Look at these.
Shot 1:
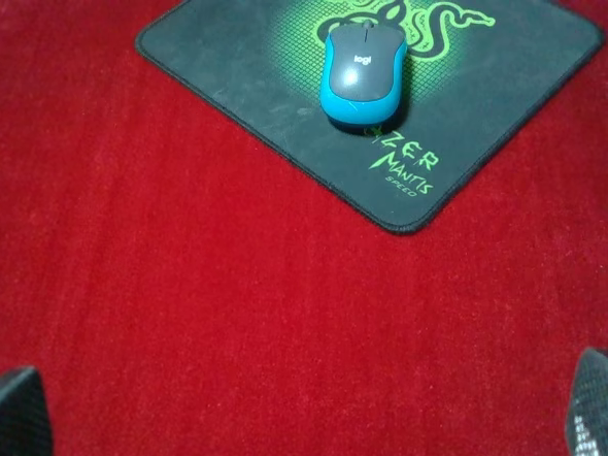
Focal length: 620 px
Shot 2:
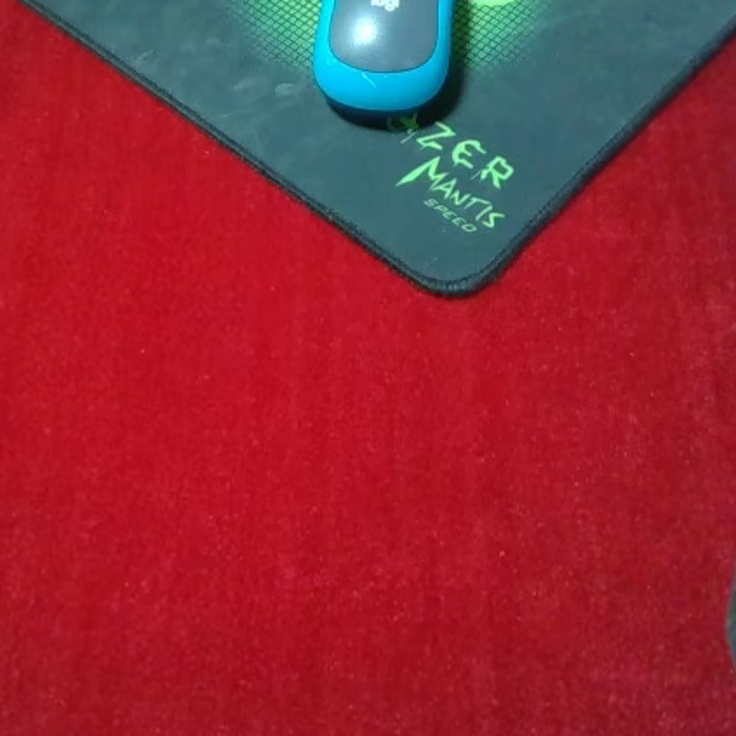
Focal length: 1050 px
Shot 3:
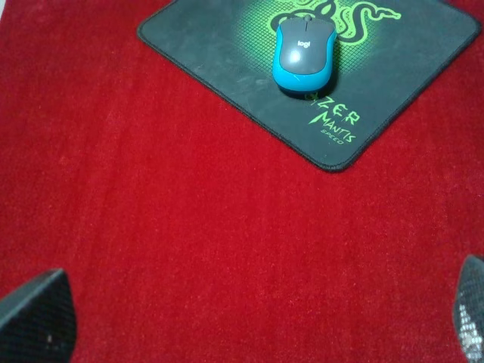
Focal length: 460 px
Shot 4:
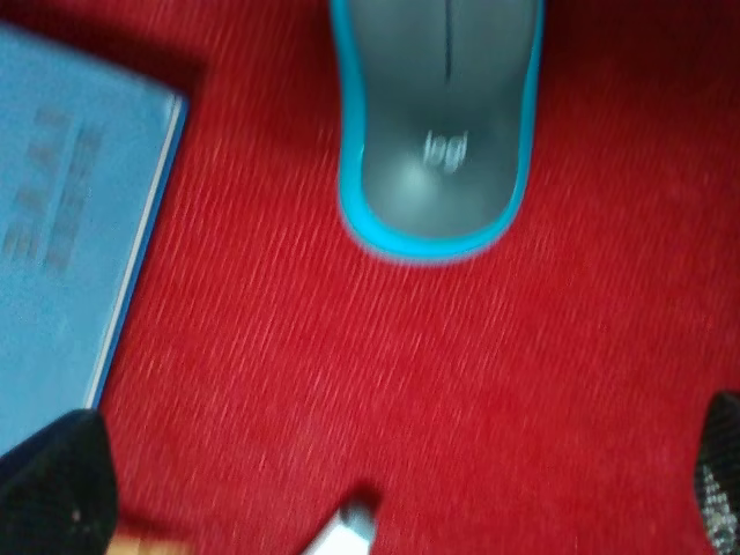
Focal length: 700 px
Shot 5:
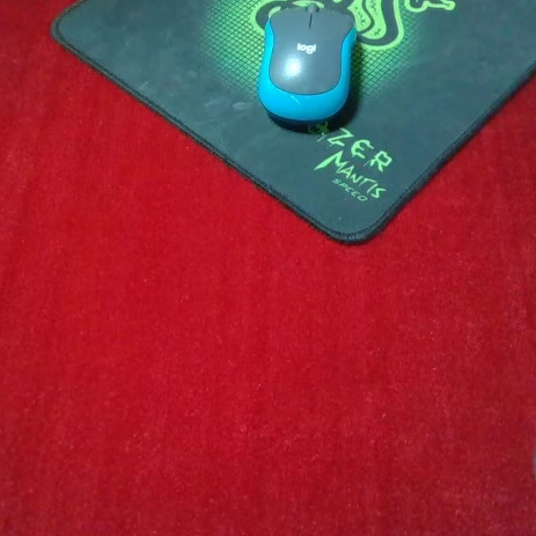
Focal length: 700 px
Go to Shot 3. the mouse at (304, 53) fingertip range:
332 millimeters
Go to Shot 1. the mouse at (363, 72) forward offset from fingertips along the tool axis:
328 millimeters
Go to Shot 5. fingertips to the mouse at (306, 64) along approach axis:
327 millimeters
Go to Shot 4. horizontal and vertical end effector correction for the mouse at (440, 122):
13 millimeters to the right / 44 millimeters up
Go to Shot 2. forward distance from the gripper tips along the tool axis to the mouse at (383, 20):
329 millimeters
